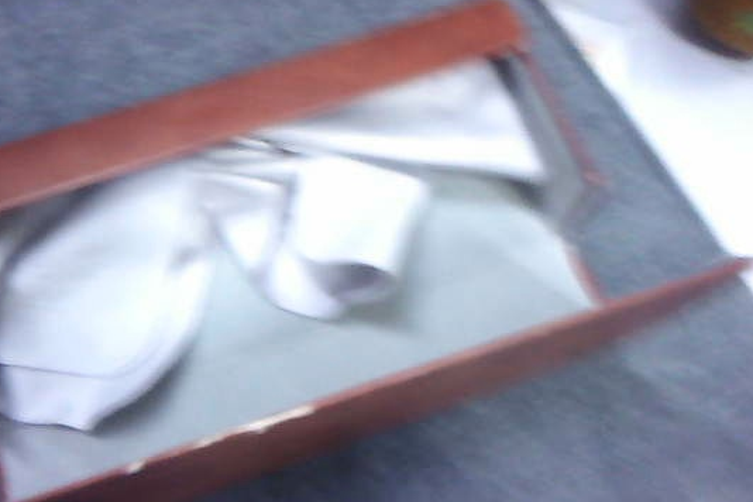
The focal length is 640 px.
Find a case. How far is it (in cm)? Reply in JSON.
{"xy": [207, 99], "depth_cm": 15.4}
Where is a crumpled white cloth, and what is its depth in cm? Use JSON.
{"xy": [148, 277], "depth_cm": 16.0}
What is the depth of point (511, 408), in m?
0.164
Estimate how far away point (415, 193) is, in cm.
16.0
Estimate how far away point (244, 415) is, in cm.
15.8
